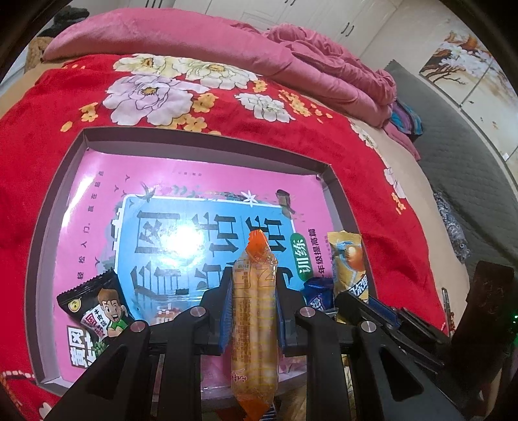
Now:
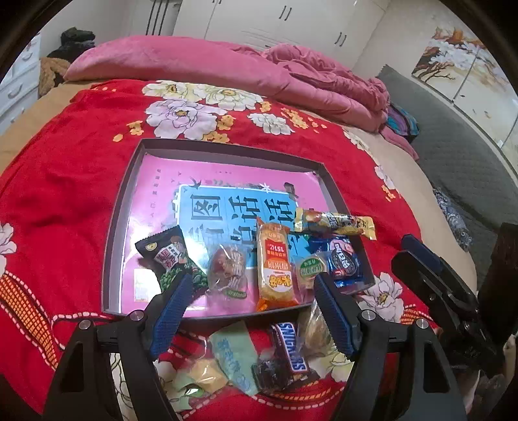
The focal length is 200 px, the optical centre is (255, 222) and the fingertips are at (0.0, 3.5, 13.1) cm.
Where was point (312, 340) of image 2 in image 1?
out of view
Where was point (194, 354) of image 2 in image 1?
out of view
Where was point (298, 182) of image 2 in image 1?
[297, 189]
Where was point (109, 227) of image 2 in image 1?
[27, 269]
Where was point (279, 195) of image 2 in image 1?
[268, 210]
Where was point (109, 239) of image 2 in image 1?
[28, 288]
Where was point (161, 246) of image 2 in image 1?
[86, 307]
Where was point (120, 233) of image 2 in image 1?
[45, 274]
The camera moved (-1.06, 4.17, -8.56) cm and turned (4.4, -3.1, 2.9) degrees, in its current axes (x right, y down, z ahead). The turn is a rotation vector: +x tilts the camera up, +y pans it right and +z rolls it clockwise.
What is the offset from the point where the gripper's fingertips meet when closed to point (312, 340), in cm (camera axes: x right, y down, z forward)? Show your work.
Match in image 1: out of view, so can't triangulate
Depth: about 15.4 cm
Right of the camera: about 5.2 cm
Down from the camera: about 10.8 cm
From the fingertips = (right, down, depth) - fingertips = (5.2, 10.8, 15.4) - (0.0, 3.5, 13.1) = (5.2, 7.3, 2.3) cm
Is that point where the fingertips would close? no
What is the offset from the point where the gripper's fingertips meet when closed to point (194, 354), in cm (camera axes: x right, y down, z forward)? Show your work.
Match in image 1: out of view, so can't triangulate
Depth: about 13.9 cm
Right of the camera: about -5.2 cm
Down from the camera: about 11.3 cm
From the fingertips = (right, down, depth) - fingertips = (-5.2, 11.3, 13.9) - (0.0, 3.5, 13.1) = (-5.2, 7.8, 0.8) cm
Is that point where the fingertips would close? no
